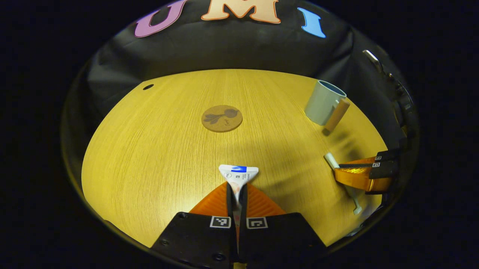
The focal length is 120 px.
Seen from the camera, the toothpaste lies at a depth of 14 cm.
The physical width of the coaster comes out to 9 cm.
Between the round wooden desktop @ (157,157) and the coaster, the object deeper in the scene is the coaster.
